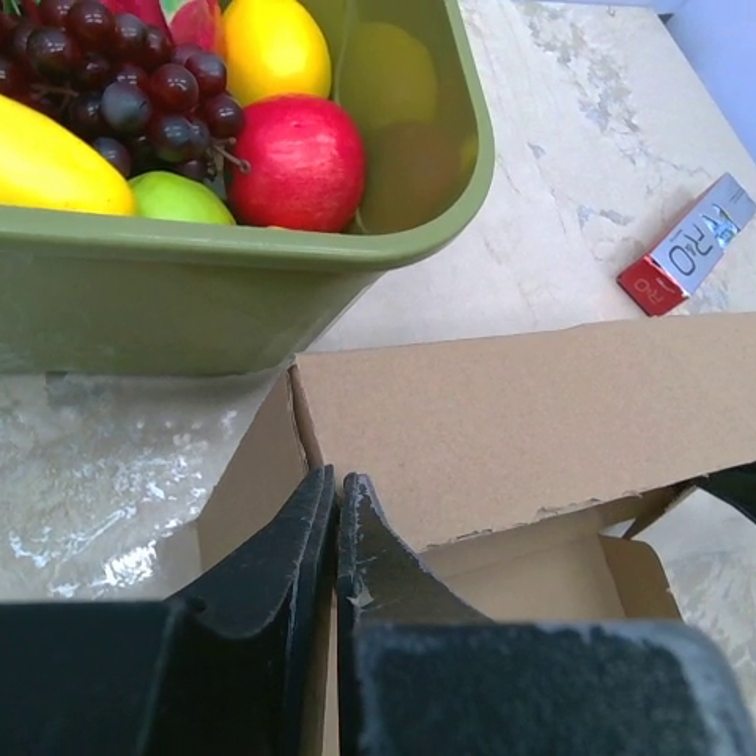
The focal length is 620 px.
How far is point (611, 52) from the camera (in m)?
0.657
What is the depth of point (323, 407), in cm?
15.9
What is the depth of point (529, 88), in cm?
56.9
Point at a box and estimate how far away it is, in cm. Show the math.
Location: (668, 274)
Edges: (673, 228), (710, 267)
Size in pixels = √((710 − 673)² + (267 − 228)²) = 54 px
Real size ≈ 4.6 cm
Depth = focal length × real size ÷ size in pixels = 620 × 4.6 ÷ 54 = 52.8 cm
